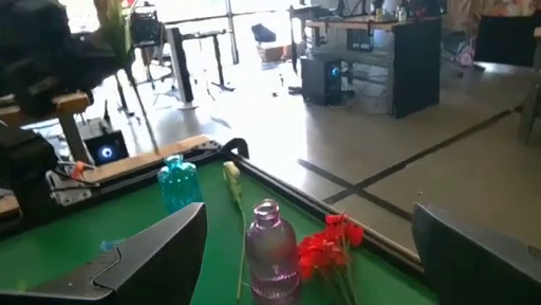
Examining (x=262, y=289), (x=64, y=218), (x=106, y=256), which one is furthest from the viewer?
(x=64, y=218)

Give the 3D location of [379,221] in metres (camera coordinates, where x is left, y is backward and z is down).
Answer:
(-0.621, -1.908, 0.392)

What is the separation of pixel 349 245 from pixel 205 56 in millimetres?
4770

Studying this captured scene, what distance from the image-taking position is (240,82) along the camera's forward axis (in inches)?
200.11

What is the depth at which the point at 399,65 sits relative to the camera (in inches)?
126.36

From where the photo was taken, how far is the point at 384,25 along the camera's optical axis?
308.3 cm

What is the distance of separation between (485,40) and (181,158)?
5.135m

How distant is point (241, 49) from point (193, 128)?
70.31 inches

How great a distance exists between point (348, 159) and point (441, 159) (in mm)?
683

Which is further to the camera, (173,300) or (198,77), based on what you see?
(198,77)

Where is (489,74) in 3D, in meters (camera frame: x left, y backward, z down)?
(-2.914, -4.422, -1.032)

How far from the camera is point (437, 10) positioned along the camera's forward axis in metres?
3.554

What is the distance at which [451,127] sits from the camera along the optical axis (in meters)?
3.023

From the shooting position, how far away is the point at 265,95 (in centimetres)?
462.2

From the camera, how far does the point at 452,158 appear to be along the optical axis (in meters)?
2.485

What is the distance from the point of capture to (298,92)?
451.7 cm

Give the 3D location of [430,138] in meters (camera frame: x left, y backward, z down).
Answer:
(-1.365, -2.859, -0.122)

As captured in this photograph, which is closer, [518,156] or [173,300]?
[173,300]

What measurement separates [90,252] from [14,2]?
0.361m

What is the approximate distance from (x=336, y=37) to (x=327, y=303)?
3968 mm

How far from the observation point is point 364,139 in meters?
2.984

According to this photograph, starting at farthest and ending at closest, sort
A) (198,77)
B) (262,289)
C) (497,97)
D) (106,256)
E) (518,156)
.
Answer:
(198,77) > (497,97) > (518,156) > (262,289) > (106,256)

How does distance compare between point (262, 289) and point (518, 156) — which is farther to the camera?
point (518, 156)
